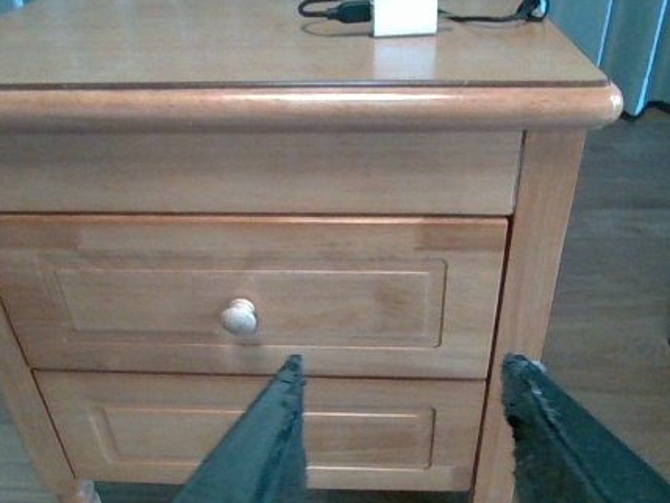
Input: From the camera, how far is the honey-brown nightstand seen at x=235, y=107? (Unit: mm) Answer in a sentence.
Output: In this image, the depth of the honey-brown nightstand seen at x=235, y=107 is roughly 361 mm.
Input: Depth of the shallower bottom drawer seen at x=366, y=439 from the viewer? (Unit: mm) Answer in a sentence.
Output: The range from the camera to the shallower bottom drawer seen at x=366, y=439 is 535 mm.
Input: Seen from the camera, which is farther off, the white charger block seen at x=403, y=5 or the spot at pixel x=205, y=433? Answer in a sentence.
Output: Out of the white charger block seen at x=403, y=5 and the spot at pixel x=205, y=433, the one further from the camera is the spot at pixel x=205, y=433.
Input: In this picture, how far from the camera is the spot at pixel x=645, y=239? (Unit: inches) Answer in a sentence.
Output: The spot at pixel x=645, y=239 appears at a camera distance of 42.4 in.
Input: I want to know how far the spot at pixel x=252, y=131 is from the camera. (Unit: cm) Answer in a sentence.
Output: The distance from the camera to the spot at pixel x=252, y=131 is 37.5 cm.
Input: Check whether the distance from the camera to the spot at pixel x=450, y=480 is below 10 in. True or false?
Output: False
